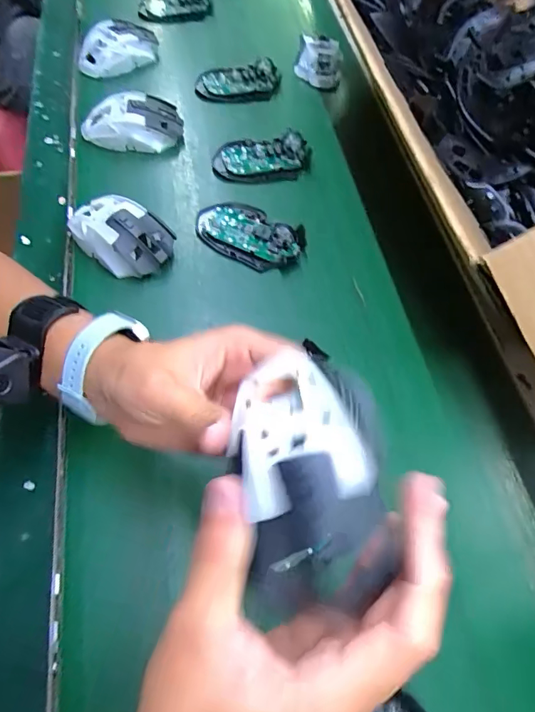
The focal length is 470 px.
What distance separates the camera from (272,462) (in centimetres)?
19.8

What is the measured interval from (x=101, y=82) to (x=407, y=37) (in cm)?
39.2

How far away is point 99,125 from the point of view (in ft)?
1.76

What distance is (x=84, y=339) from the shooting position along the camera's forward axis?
0.30 m

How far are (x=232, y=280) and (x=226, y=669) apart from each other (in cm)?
35.8

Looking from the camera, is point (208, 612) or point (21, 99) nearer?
point (208, 612)

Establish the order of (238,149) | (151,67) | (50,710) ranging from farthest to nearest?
(151,67) > (238,149) > (50,710)

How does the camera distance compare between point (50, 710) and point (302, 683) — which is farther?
point (50, 710)

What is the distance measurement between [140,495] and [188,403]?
17.4 cm

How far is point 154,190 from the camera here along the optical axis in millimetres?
528

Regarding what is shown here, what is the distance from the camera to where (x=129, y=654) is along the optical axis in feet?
1.07

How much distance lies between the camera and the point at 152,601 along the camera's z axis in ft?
1.14

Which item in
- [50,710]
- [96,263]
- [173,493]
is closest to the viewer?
[50,710]

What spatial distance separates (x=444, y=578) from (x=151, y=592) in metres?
0.25

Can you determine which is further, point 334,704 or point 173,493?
point 173,493

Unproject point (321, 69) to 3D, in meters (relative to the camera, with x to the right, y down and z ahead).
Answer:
(0.074, -0.399, 0.652)

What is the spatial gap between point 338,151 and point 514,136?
0.639 ft

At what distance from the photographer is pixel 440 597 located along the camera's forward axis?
0.17m

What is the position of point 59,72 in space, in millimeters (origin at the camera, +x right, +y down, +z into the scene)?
(-273, -373, 617)

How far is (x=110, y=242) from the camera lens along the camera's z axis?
0.44 meters

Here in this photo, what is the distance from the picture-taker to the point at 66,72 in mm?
613

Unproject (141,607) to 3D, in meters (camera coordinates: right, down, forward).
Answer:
(-0.092, 0.184, 0.344)

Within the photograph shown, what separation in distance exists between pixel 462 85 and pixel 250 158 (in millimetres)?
240
